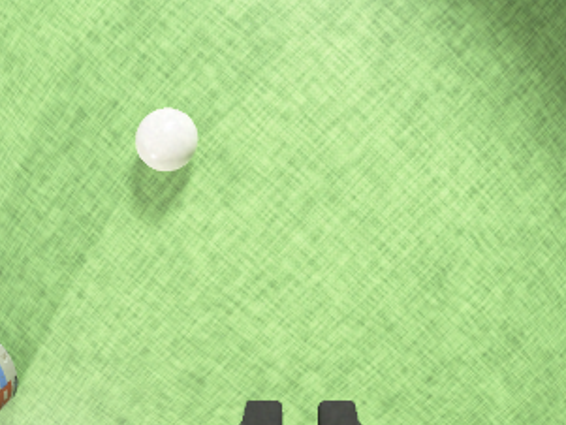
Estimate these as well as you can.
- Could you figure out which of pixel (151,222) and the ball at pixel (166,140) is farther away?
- pixel (151,222)
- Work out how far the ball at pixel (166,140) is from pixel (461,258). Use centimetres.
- 21.5 cm
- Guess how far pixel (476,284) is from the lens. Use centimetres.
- 30.1 cm
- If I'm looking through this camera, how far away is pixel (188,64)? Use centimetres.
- 28.3 cm
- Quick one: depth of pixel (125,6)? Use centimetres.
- 27.8 cm
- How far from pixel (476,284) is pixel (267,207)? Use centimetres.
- 16.2 cm
